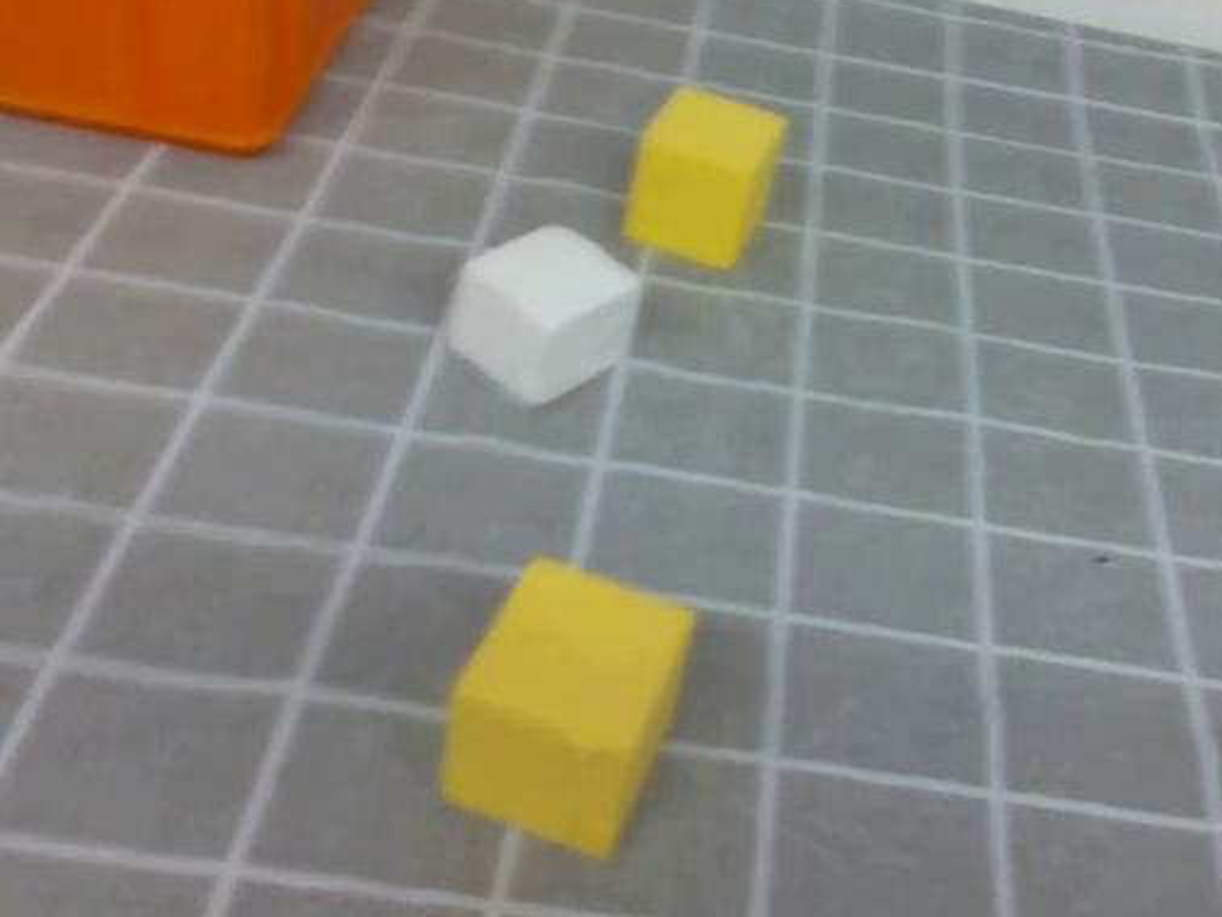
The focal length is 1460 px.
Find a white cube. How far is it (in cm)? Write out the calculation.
Pixel: (545, 306)
Endpoints: (475, 260), (612, 363)
Size in the image = sqrt((612 - 475)^2 + (363 - 260)^2) = 171 px
Real size: about 4.5 cm
Depth = focal length * real size / size in the image = 1460 * 4.5 / 171 = 38.4 cm
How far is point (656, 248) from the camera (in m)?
0.438
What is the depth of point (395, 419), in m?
0.364
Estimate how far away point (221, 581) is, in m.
0.318
